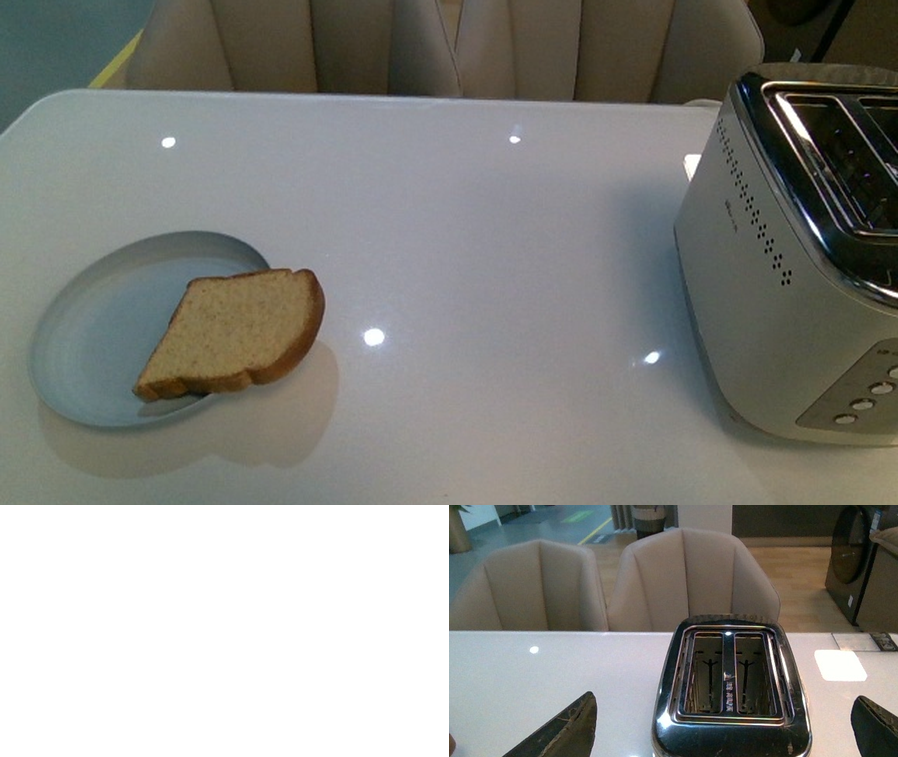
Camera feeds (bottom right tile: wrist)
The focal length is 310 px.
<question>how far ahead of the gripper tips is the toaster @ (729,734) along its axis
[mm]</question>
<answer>about 122 millimeters</answer>
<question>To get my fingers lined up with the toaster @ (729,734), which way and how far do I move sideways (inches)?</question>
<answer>0.8 inches right</answer>
